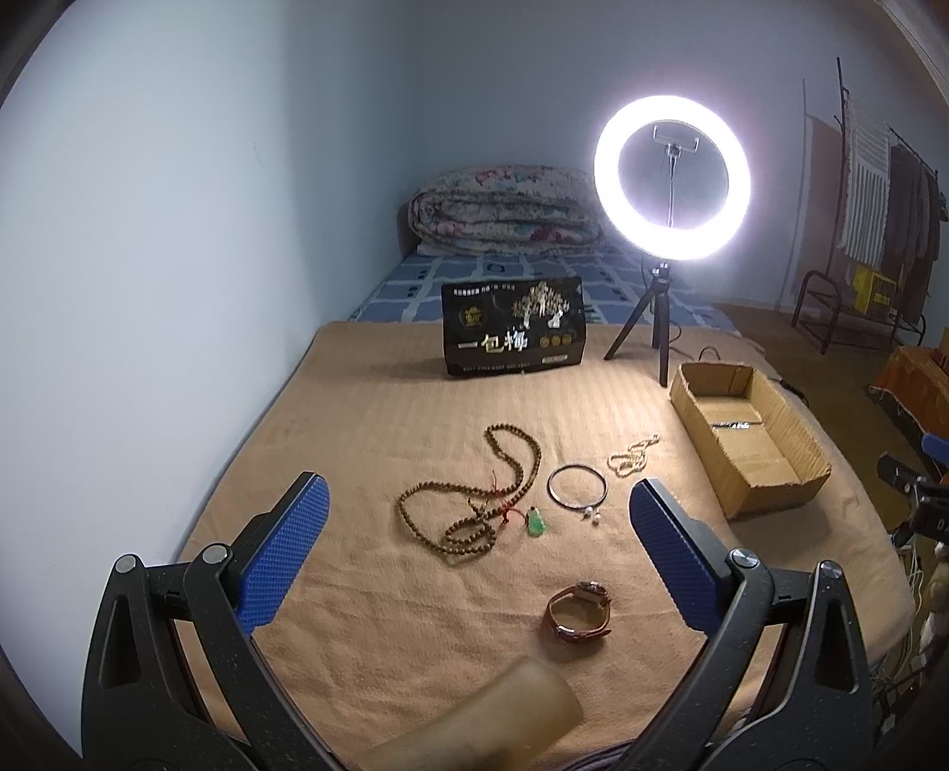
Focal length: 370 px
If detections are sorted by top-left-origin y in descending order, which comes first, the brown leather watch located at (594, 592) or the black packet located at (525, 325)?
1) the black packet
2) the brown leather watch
2) the brown leather watch
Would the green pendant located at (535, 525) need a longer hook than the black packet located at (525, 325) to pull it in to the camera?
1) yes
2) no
2) no
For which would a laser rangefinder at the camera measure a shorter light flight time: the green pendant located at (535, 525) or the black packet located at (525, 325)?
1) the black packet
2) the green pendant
2) the green pendant
